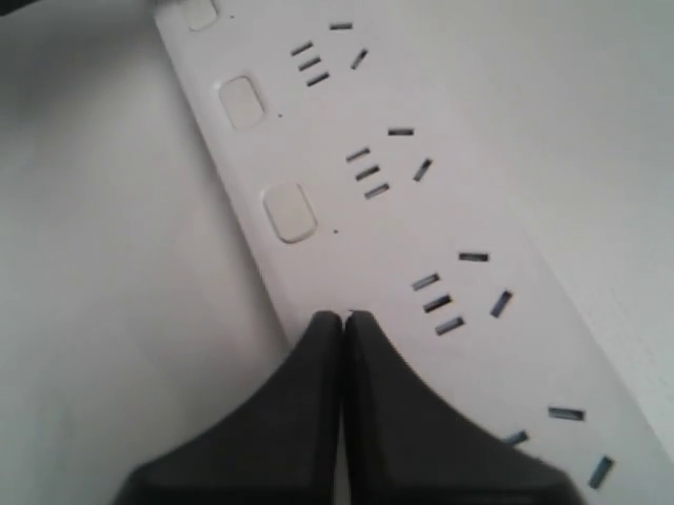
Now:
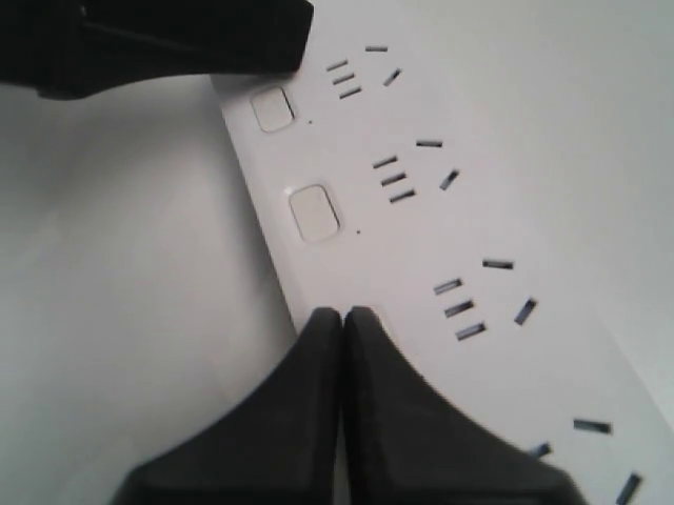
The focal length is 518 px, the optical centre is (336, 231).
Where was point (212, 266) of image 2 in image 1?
[175, 211]
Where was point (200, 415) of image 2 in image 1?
[174, 325]
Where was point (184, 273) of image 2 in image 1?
[154, 218]
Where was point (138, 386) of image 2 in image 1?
[127, 308]
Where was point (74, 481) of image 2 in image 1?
[86, 380]
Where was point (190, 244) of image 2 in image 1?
[156, 195]
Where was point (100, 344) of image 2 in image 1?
[95, 279]
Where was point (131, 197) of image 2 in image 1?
[106, 161]
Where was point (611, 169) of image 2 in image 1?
[494, 98]
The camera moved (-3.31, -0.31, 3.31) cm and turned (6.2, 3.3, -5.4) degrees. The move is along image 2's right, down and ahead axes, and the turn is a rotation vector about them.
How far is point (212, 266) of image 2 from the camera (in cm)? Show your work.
In image 1: (175, 211)
Lens distortion: small
Without the rotation = (175, 211) rotated by (-6.2, -3.3, 5.4) degrees = (142, 250)
Shift in x = 142 − 212 = -70 px
Pixels from centre = 142 − 336 = -194 px
Depth = (focal length × move right − pixels from centre × move ahead) ÷ shift = (518 × (-3.31) − (-194) × 3.31) ÷ (-70) = (-1714.58 − (-642.14)) ÷ (-70) = -1072.44 ÷ (-70) = 15.3 cm
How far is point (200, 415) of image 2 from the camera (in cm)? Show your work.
In image 1: (174, 325)
Lens distortion: small
Without the rotation = (174, 325) rotated by (-6.2, -3.3, 5.4) degrees = (125, 369)
Shift in x = 125 − 200 = -75 px
Pixels from centre = 125 − 336 = -211 px
Depth = (focal length × move right − pixels from centre × move ahead) ÷ shift = (518 × (-3.31) − (-211) × 3.31) ÷ (-75) = (-1714.58 − (-698.41)) ÷ (-75) = -1016.17 ÷ (-75) = 13.5 cm
